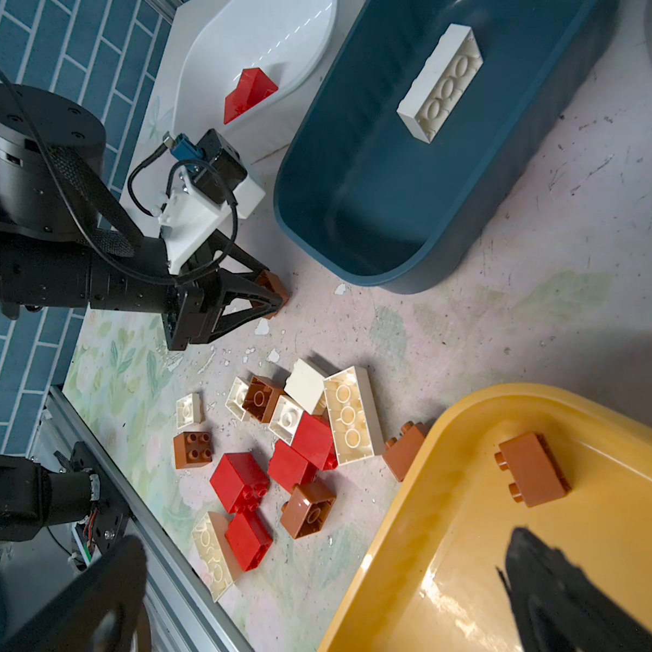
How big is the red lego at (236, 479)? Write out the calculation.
Real size ~ 5.3 cm
Edge pixels: (221, 458), (257, 507)
Apparent size = sqrt((257 - 221)**2 + (507 - 458)**2) = 61 px
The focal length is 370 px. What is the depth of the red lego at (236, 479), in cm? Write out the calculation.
Depth = focal length * real size / apparent size = 370 * 5.3 / 61 = 32.1 cm
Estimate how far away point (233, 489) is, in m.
0.323
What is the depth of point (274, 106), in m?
0.345
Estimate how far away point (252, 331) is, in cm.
39.1
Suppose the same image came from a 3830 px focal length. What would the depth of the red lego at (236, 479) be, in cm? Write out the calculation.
Depth = focal length * real size / apparent size = 3830 * 5.3 / 61 = 332.8 cm
